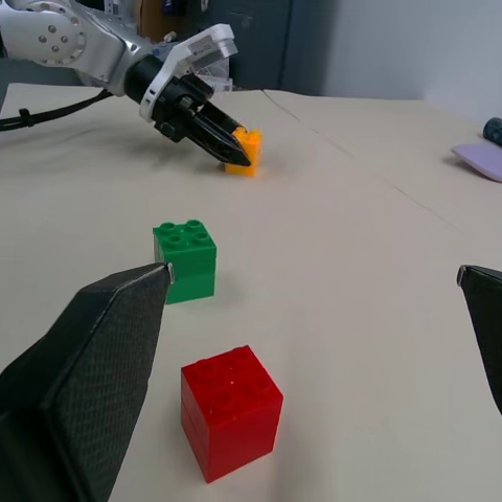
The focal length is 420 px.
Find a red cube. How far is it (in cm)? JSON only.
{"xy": [231, 400], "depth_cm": 15.2}
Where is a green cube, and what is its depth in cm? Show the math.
Location: (185, 246)
Endpoints: (180, 225), (193, 298)
Apparent size = √((193 - 180)² + (298 - 225)²) = 74 px
Physical size ≈ 4.4 cm
Distance from the camera = focal length · physical size / apparent size = 420 · 4.4 / 74 = 25.0 cm
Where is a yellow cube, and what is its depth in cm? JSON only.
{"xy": [250, 140], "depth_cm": 40.1}
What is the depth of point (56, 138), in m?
0.418
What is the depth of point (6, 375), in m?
0.057
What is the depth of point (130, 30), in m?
0.375
